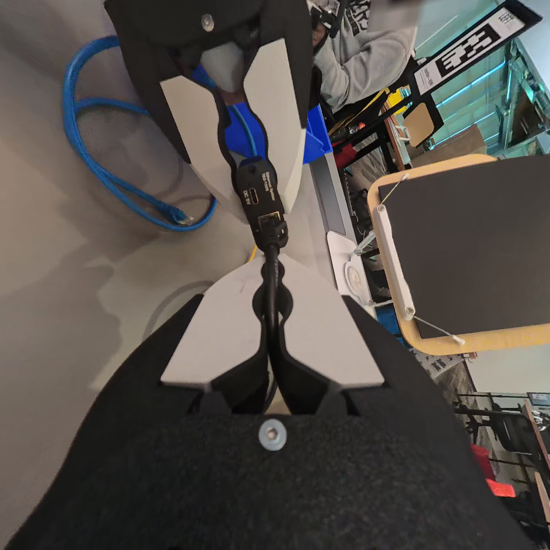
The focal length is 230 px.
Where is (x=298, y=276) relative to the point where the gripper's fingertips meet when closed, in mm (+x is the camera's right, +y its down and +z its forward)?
(11, 11, -37)

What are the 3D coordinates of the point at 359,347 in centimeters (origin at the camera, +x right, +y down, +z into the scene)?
(2.7, 2.3, 7.3)

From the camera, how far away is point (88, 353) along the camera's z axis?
0.577 ft

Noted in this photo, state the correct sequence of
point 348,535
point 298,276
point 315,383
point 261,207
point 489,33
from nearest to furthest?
point 348,535 < point 315,383 < point 298,276 < point 261,207 < point 489,33

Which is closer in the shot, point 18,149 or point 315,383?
point 315,383

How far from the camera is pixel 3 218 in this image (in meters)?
0.16

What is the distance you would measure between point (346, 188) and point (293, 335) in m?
3.03

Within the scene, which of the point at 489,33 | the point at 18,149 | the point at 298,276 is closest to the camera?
the point at 298,276

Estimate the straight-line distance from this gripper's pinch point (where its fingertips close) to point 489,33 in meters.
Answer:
1.18

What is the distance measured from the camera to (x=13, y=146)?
0.18 m

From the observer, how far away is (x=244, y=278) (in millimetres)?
104

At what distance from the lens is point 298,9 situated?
0.362ft

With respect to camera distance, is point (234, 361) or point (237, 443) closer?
point (237, 443)

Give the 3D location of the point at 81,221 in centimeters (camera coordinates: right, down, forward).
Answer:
(-16.5, -4.5, 19.7)

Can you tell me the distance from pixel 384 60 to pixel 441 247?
95.4cm

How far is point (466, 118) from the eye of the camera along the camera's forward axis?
4.89 m

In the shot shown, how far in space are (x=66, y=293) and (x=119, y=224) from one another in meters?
0.07

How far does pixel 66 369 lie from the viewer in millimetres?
165

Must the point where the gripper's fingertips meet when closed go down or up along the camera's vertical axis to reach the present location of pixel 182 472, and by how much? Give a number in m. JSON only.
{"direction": "down", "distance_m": 0.047}

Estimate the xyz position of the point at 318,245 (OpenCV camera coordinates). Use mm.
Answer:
(94, -64, 497)

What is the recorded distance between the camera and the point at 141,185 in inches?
9.65

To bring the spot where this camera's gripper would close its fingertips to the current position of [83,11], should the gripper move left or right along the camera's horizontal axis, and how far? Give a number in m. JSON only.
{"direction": "left", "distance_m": 0.209}

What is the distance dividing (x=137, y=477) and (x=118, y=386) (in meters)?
0.03

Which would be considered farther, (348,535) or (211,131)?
(211,131)

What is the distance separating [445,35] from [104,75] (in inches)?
286.95

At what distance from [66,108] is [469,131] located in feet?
20.66

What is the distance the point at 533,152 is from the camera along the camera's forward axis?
4568 mm
